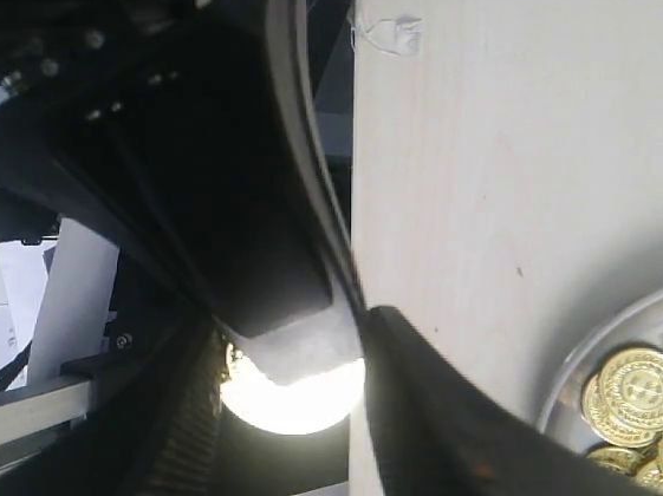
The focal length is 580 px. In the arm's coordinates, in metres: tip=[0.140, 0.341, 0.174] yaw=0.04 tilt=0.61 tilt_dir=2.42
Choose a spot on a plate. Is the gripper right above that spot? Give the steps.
Plate: at (637, 325)
Where the gripper would land: (293, 352)
Error right in the picture ≈ 0.076 m
Error up in the picture ≈ -0.015 m (measured parallel to the ground, though from here the point appears above the landing spot)
Picture right, in the arm's axes = (cos(yaw), sin(yaw)) = (cos(0.04), sin(0.04)) = (0.999, 0.040)
Picture up, in the arm's axes = (-sin(yaw), cos(yaw)) = (-0.040, 0.999)
Move = error right × picture right + error up × picture up = 0.076 × (0.999, 0.040) + (-0.015) × (-0.040, 0.999) = (0.077, -0.012) m
New position = tip + move = (0.140, 0.341) + (0.077, -0.012) = (0.217, 0.329) m
Distance to move = √(0.077² + (-0.012)²) = 0.078 m
Lined up (within 0.02 m)? 0.078 ≥ 0.02, so no
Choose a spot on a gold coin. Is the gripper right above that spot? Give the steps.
Gold coin: at (622, 436)
Where the gripper would land: (293, 352)
Error right in the picture ≈ 0.071 m
Error up in the picture ≈ -0.062 m
Picture right, in the arm's axes = (cos(yaw), sin(yaw)) = (cos(0.04), sin(0.04)) = (0.999, 0.040)
Picture up, in the arm's axes = (-sin(yaw), cos(yaw)) = (-0.040, 0.999)
Move = error right × picture right + error up × picture up = 0.071 × (0.999, 0.040) + (-0.062) × (-0.040, 0.999) = (0.073, -0.059) m
New position = tip + move = (0.140, 0.341) + (0.073, -0.059) = (0.213, 0.282) m
Distance to move = √(0.073² + (-0.059)²) = 0.094 m
Lined up (within 0.02 m)? 0.094 ≥ 0.02, so no
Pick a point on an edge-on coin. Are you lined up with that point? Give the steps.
Edge-on coin: at (619, 459)
Where the gripper would land: (293, 352)
Error right in the picture ≈ 0.070 m
Error up in the picture ≈ -0.072 m
Picture right, in the arm's axes = (cos(yaw), sin(yaw)) = (cos(0.04), sin(0.04)) = (0.999, 0.040)
Picture up, in the arm's axes = (-sin(yaw), cos(yaw)) = (-0.040, 0.999)
Move = error right × picture right + error up × picture up = 0.070 × (0.999, 0.040) + (-0.072) × (-0.040, 0.999) = (0.073, -0.069) m
New position = tip + move = (0.140, 0.341) + (0.073, -0.069) = (0.213, 0.272) m
Distance to move = √(0.073² + (-0.069)²) = 0.100 m
Lined up (within 0.02 m)? 0.100 ≥ 0.02, so no
